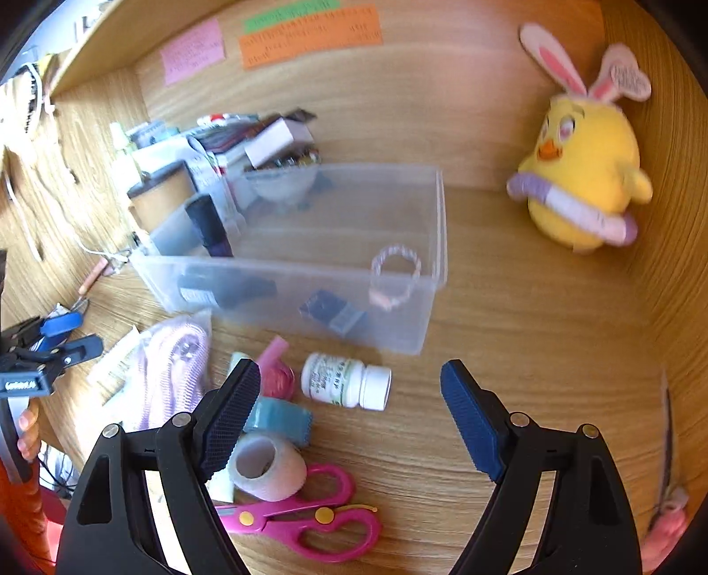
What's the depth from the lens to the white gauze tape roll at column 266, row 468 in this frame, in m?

0.115 meters.

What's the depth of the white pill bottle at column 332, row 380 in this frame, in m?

0.148 meters.

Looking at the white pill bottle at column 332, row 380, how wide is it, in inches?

1.1 inches.

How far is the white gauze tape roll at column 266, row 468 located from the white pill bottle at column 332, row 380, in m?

0.062 meters.

